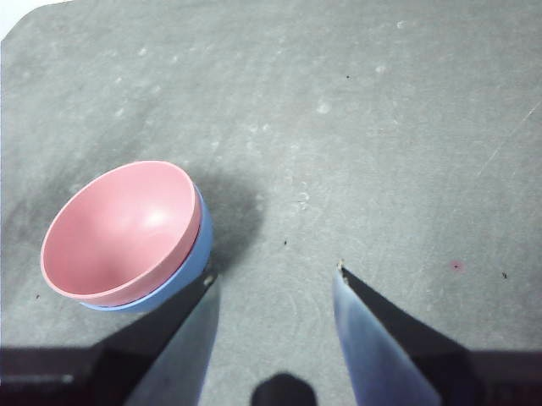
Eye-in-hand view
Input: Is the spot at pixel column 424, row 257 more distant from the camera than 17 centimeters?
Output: Yes
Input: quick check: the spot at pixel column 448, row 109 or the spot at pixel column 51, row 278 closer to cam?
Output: The spot at pixel column 51, row 278, I think.
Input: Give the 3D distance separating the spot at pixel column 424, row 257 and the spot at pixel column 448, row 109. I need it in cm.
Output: Approximately 17.8 centimeters.
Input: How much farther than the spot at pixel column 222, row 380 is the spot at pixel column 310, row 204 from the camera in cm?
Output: About 6.7 centimeters further away.
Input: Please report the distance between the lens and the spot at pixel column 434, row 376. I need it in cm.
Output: About 6.7 centimeters.
